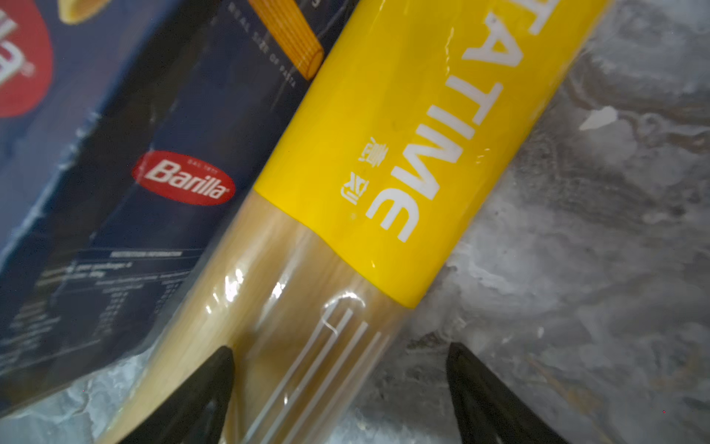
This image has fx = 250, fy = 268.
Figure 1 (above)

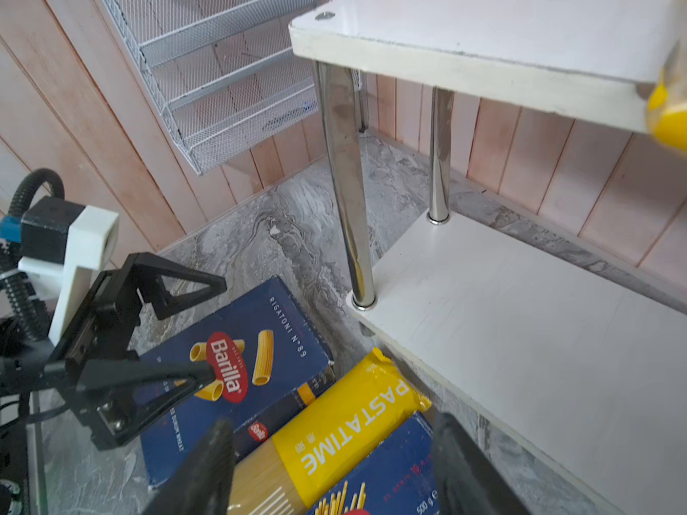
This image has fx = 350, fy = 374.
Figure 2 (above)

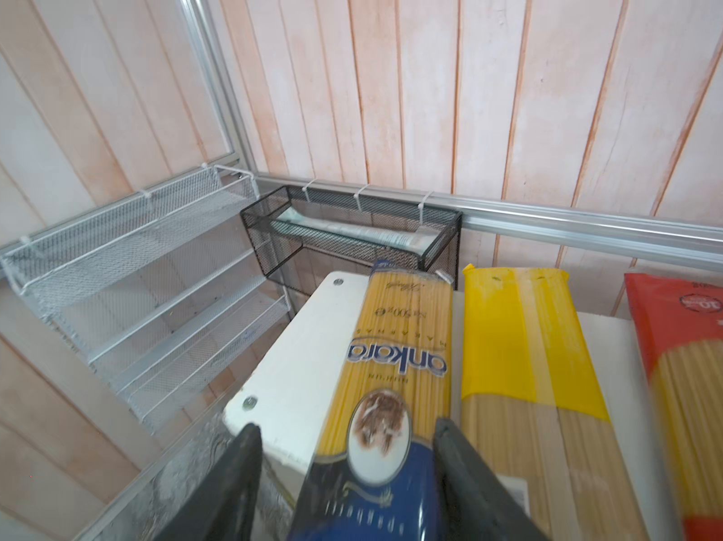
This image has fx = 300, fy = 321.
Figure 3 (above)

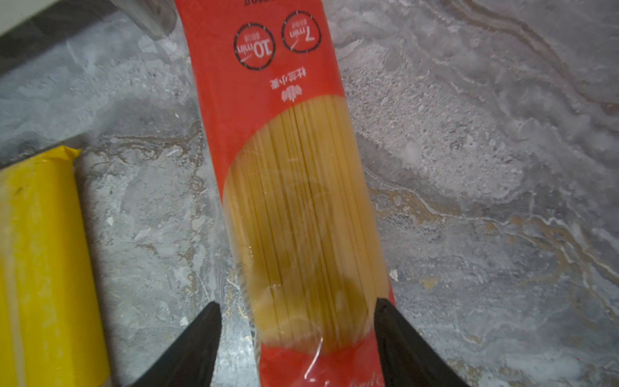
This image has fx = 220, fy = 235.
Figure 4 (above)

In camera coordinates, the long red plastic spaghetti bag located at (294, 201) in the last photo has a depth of 11.1 cm.
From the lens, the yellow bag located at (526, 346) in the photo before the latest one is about 22.9 cm away.
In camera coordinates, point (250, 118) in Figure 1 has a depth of 9.0 cm.
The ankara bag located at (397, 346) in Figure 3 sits 23.9 cm from the camera.
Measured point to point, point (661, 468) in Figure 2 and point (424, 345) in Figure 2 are 19.4 cm apart.
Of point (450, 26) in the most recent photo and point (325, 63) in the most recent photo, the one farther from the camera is point (450, 26) in the most recent photo.
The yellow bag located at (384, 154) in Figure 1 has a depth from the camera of 7.5 cm.
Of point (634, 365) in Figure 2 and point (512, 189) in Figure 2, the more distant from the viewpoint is point (512, 189) in Figure 2.
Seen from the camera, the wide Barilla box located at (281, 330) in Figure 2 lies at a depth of 40.1 cm.
